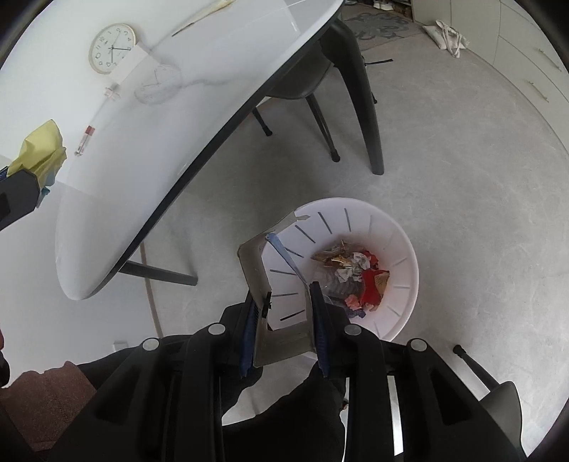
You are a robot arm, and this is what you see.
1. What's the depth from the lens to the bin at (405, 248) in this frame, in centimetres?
I'd say 28.6 centimetres.
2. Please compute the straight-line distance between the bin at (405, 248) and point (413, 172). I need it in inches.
It's about 26.8 inches.
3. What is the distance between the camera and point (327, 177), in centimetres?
It's roughly 93.8 centimetres from the lens.
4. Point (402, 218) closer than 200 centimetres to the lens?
yes
